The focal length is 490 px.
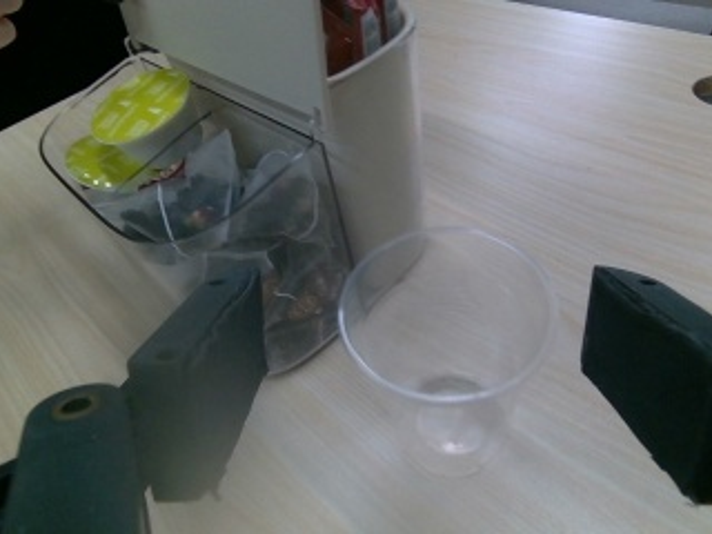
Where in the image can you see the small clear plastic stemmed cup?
(448,334)

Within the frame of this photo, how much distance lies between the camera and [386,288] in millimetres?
188

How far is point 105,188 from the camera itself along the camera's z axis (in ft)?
0.794

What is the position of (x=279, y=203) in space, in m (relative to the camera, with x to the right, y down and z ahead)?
(-0.030, -0.025, 0.196)

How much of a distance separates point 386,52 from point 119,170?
0.147 metres

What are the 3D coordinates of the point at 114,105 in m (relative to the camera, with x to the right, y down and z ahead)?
(-0.120, -0.080, 0.246)

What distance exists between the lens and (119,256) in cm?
34.6

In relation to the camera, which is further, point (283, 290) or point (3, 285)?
point (3, 285)

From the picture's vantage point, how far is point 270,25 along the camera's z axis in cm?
17.2

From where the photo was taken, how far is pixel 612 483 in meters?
0.194

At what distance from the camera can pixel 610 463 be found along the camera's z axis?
19.9 centimetres

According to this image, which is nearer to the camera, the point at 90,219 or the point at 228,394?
the point at 228,394

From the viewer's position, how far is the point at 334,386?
9.80 inches

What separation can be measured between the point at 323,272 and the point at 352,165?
0.052m

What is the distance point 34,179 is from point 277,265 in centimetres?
34.2

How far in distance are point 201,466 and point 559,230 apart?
0.267 metres

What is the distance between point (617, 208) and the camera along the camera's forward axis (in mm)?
293

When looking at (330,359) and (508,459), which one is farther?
(330,359)
